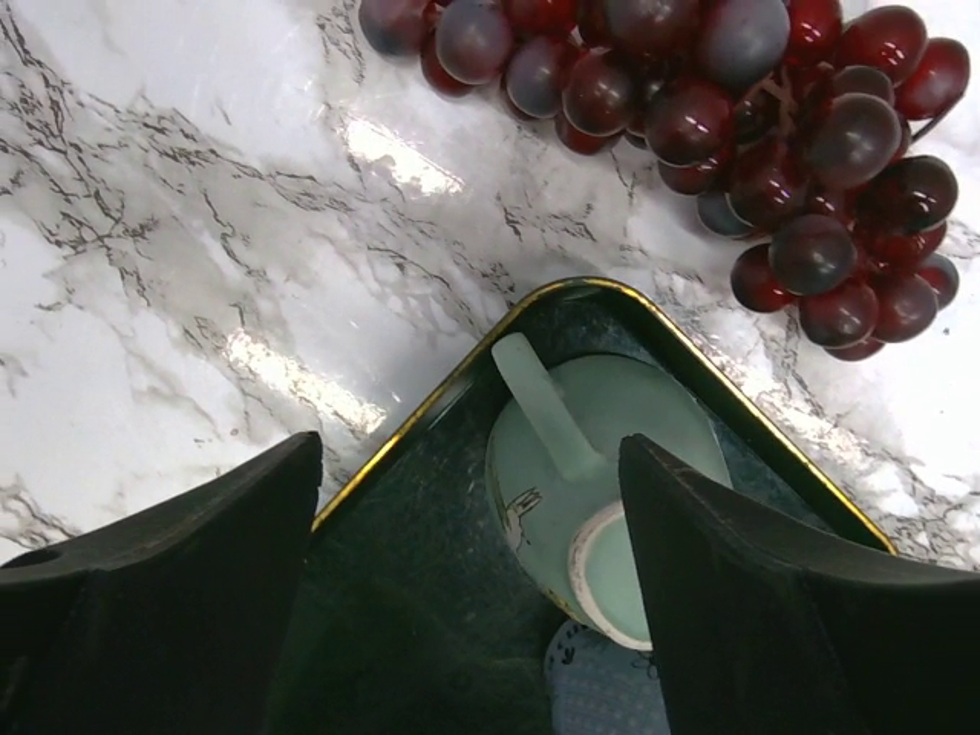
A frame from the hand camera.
How far must the jaws travel forward to reach the level of the pale green mug (centimetres)? Format: JSON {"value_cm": 0.6}
aim check on the pale green mug, tolerance 2 centimeters
Format: JSON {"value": false}
